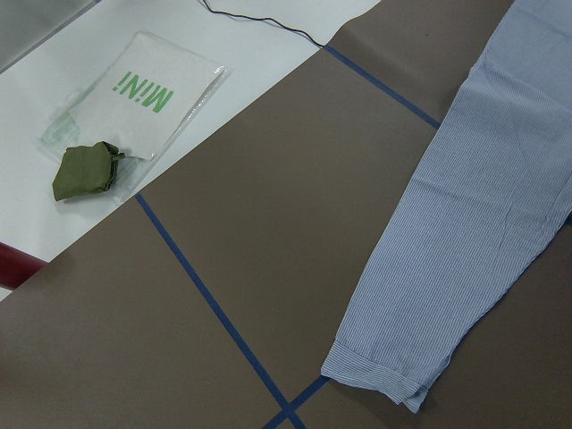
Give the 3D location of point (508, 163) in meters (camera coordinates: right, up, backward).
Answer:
(0.292, 0.071, -0.546)

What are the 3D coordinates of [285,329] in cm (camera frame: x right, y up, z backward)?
(-0.1, -14.1, -52.0)

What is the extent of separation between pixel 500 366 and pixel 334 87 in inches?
17.88

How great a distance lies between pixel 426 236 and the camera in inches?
20.82

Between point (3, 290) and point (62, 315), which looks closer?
point (62, 315)

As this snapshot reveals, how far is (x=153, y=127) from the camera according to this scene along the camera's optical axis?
0.853 m

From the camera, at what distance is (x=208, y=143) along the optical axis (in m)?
0.671

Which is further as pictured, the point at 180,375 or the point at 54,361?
the point at 54,361

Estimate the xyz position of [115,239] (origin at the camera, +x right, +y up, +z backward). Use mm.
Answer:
(-260, -35, -633)

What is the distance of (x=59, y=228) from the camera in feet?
2.596

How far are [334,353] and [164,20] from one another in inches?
34.76

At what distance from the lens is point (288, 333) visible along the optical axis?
1.695 ft

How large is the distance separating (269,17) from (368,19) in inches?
11.61

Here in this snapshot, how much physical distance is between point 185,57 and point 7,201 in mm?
480

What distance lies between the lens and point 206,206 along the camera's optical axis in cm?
62.1

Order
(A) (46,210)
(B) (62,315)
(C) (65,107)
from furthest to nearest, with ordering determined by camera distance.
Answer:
(C) (65,107)
(A) (46,210)
(B) (62,315)

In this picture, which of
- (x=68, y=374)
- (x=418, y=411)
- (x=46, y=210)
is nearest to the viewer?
(x=418, y=411)

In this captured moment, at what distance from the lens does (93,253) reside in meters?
0.631

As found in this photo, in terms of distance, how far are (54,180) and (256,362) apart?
0.572 m

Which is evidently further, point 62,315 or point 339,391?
point 62,315

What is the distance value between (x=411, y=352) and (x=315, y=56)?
1.608 ft

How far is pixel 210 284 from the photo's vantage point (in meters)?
0.567

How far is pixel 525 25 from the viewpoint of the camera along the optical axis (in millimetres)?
632
